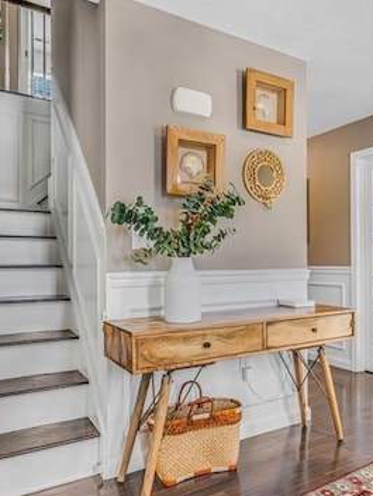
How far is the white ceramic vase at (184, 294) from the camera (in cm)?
205.6
